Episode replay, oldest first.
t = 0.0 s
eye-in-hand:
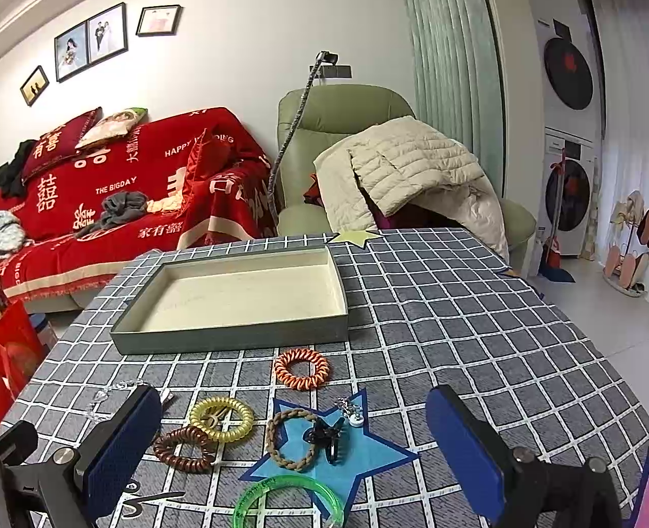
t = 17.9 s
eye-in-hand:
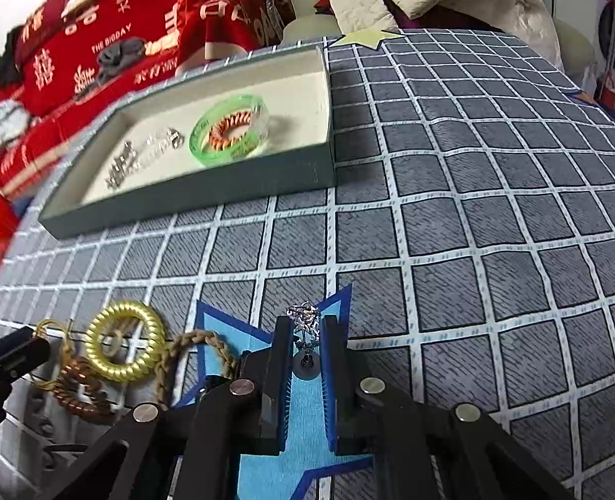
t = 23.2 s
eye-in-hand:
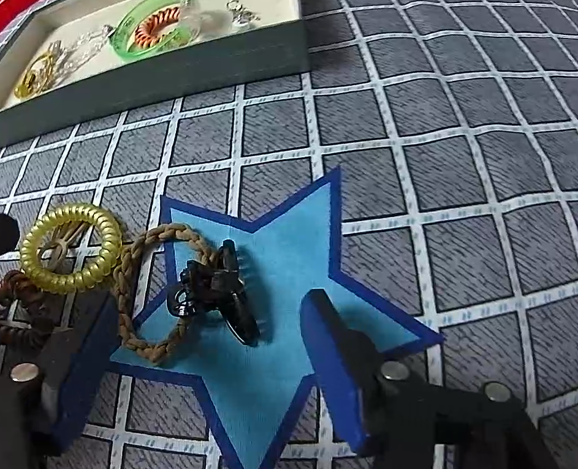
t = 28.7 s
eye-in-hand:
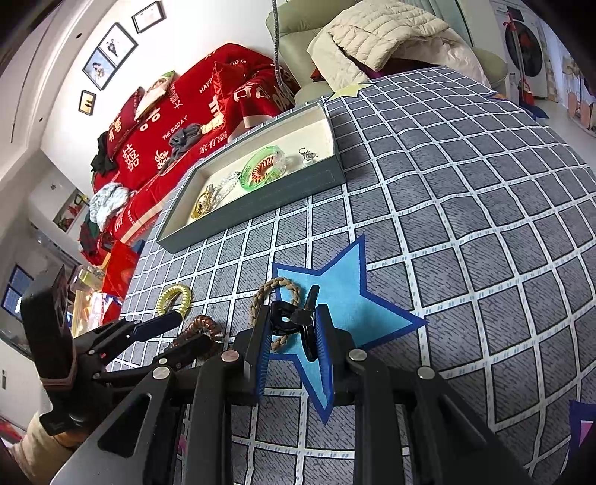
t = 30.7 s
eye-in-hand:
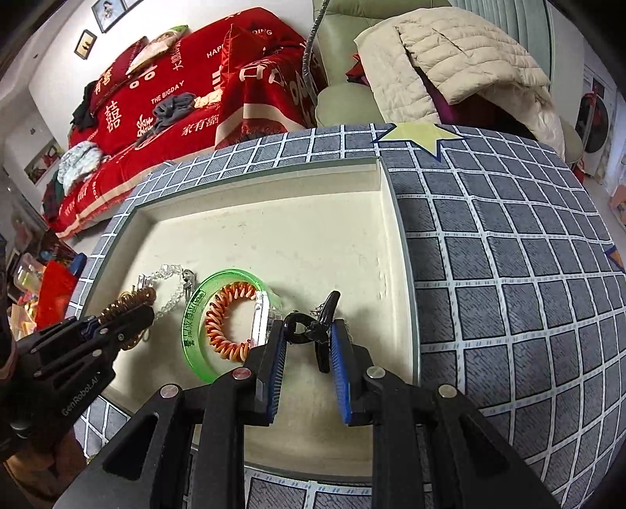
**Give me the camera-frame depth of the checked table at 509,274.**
12.9cm

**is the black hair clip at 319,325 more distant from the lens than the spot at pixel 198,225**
No

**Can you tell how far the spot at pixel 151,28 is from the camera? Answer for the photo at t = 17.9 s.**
115.5cm

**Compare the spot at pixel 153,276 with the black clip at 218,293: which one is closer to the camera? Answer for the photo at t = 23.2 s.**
The black clip at 218,293

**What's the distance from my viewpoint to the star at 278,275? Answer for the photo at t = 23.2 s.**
15.0cm

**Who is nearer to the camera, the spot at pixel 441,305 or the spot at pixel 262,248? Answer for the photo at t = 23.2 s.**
The spot at pixel 441,305

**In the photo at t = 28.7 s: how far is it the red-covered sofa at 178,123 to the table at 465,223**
192.9cm

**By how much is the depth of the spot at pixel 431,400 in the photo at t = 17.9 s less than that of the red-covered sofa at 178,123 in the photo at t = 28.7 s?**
131.2cm

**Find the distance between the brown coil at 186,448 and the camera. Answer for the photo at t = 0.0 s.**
21.2cm

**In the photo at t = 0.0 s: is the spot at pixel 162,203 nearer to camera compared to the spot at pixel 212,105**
Yes

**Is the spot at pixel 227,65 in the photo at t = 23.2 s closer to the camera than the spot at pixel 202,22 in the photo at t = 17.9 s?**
Yes

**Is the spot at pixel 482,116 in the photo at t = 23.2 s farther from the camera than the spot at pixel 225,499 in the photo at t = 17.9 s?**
Yes

